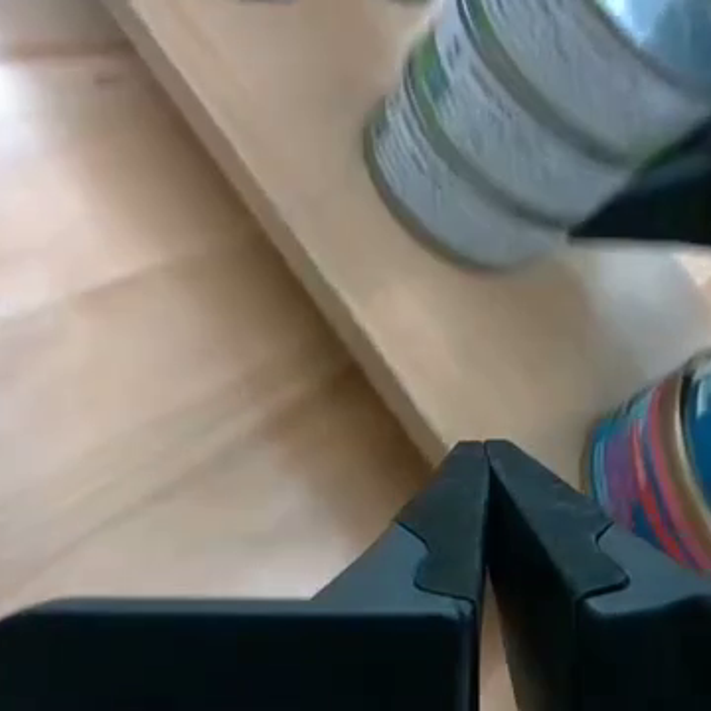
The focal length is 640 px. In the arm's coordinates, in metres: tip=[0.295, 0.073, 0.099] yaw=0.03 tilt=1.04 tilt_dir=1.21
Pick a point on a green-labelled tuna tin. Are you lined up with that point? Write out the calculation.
Green-labelled tuna tin: pixel (451, 208)
Where the gripper would land if lowered vertically: (267, 598)
Error right in the image ≈ 0.028 m
Error up in the image ≈ 0.121 m
Image right, in the arm's axes = (cos(yaw), sin(yaw)) = (cos(0.03), sin(0.03)) = (1.000, 0.030)
Image up, in the arm's axes = (-sin(yaw), cos(yaw)) = (-0.030, 1.000)
Move = error right · image right + error up · image up = 0.028 · (1.000, 0.030) + 0.121 · (-0.030, 1.000) = (0.024, 0.122) m
Goal = tip + move = (0.295, 0.073) + (0.024, 0.122) = (0.319, 0.195) m
Length of the move = √(0.024² + 0.122²) = 0.124 m
Lined up (within 0.02 m)? 0.124 ≥ 0.02, so no
